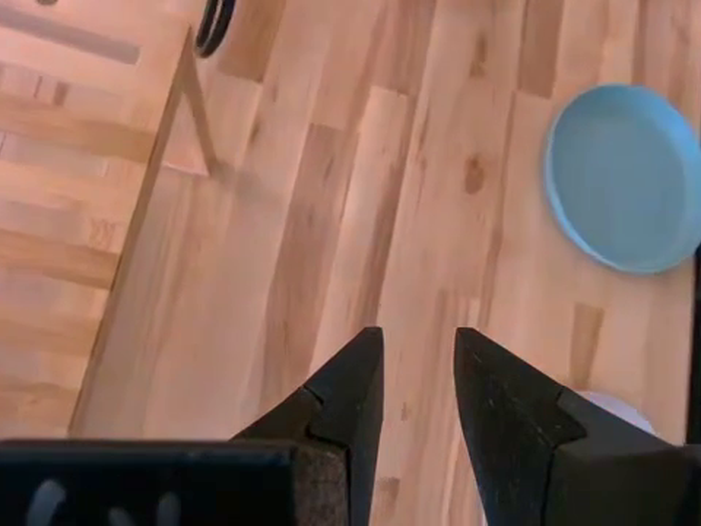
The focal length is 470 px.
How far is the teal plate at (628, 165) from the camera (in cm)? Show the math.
Physical size ~ 18.8 cm
Edge pixels: (584, 92), (671, 266)
Apparent size = sqrt((671 - 584)**2 + (266 - 92)**2) = 195 px
Distance = focal length * physical size / apparent size = 470 * 18.8 / 195 = 45.3 cm
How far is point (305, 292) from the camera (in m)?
0.377
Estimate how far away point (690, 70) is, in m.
0.518
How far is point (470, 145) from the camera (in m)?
0.434
